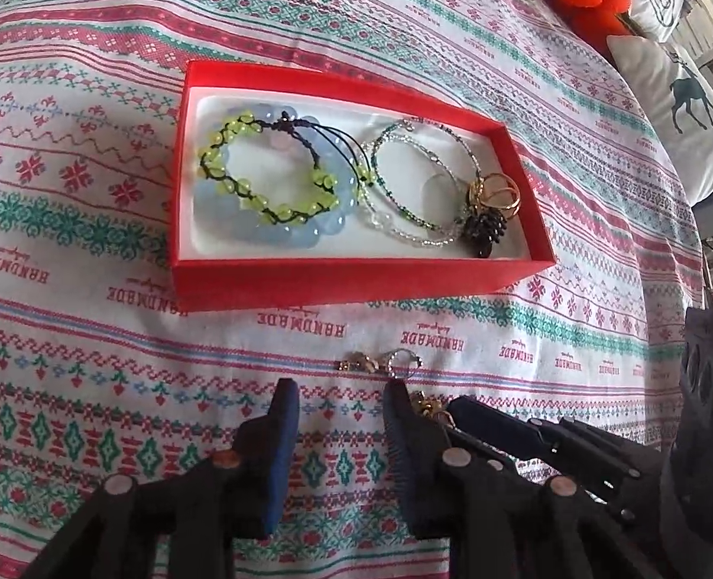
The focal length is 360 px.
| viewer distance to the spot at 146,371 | 0.13 m |
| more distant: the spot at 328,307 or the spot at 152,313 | The spot at 328,307 |
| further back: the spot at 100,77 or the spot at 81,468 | The spot at 100,77 |
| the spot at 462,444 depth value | 0.14 m |
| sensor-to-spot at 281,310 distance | 0.16 m |
